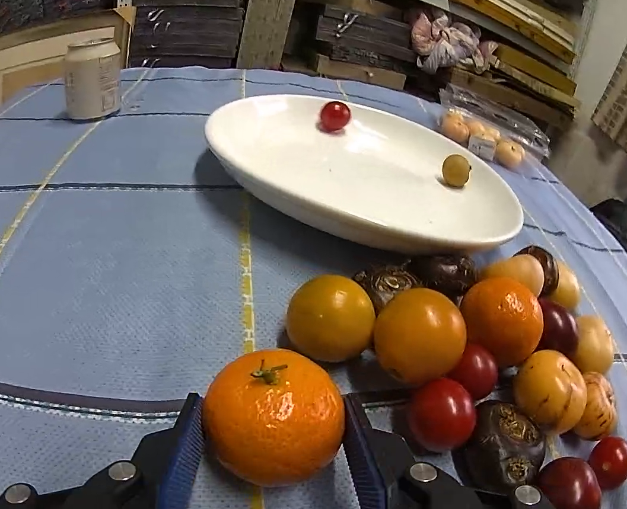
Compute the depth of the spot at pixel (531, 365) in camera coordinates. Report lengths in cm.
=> approximately 15.0 centimetres
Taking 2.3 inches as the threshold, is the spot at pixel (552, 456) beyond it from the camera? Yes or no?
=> yes
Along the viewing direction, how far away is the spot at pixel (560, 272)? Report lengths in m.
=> approximately 0.227 metres
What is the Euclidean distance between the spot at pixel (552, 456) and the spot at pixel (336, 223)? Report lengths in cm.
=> approximately 17.4 centimetres
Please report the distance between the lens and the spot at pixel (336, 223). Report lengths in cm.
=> approximately 18.7 centimetres
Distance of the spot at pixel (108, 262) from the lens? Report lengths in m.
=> approximately 0.175 metres
